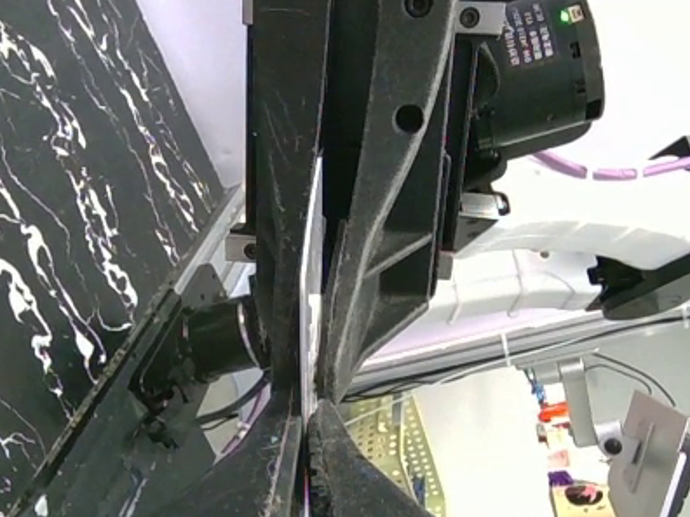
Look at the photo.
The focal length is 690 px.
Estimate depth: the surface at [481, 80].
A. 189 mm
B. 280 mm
B
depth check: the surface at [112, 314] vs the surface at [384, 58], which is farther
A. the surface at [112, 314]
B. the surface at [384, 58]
A
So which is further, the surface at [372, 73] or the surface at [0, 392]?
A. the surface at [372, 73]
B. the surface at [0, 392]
B
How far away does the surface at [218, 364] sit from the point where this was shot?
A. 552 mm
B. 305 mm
A
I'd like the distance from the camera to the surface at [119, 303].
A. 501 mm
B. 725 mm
A
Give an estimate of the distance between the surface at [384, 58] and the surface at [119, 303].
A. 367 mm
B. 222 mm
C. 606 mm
A
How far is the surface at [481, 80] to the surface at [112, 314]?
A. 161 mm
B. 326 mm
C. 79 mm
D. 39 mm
B
